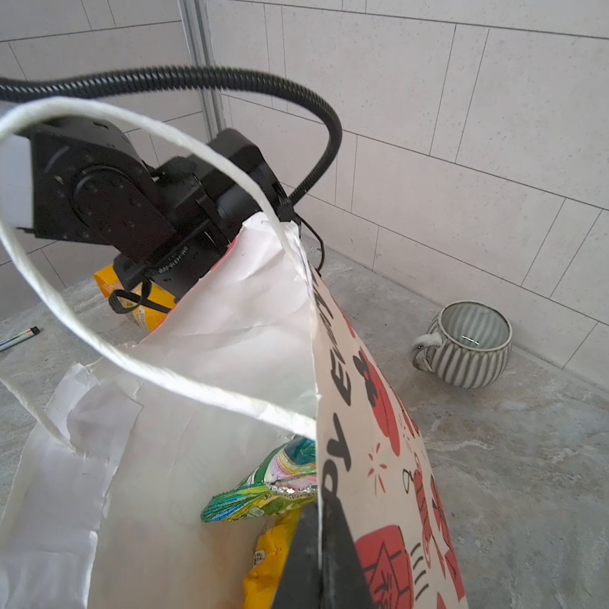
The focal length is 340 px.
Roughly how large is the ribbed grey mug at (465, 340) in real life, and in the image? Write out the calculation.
Physical size ~ 11.1 cm
Opposite edges: (446, 381), (483, 304)
Size in the image = sqrt((483 - 446)**2 + (381 - 304)**2) = 85 px
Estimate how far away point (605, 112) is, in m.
0.334
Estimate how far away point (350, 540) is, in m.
0.077
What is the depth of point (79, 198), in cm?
20.3
